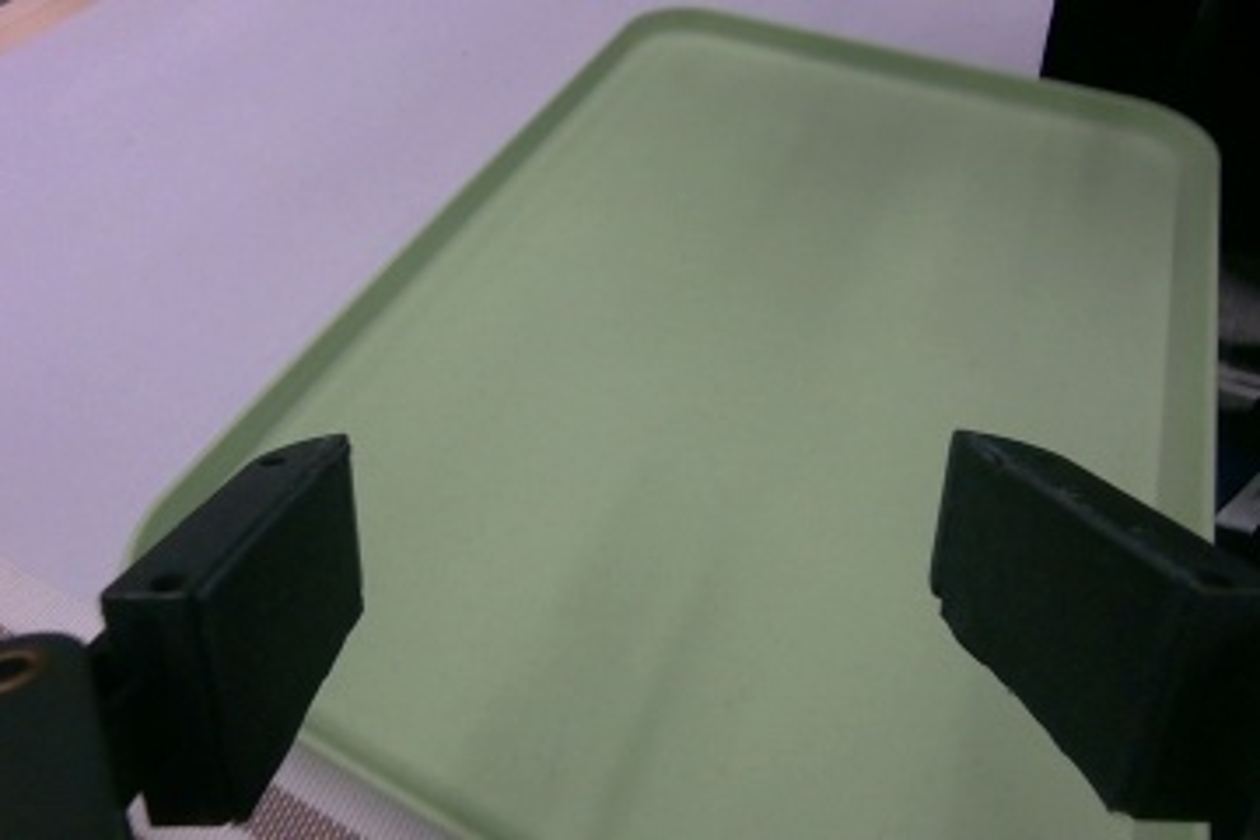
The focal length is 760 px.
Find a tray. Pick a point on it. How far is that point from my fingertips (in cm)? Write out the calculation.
Where the fingertips would meet: at (653, 470), depth: about 11.4 cm
Tray: at (757, 404), depth: about 25.4 cm
Forward = object depth - fingertip depth = 25.4 - 11.4 = 14.0 cm
Right of the fingertips: about 4.7 cm
Down from the fingertips: about -1.3 cm
Straight-line distance = sqrt(forward^2 + right^2 + down^2) = sqrt(14.0^2 + 4.7^2 + (-1.3)^2) = 14.8 cm
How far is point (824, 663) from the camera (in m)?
0.202
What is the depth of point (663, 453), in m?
0.242
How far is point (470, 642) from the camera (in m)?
0.205
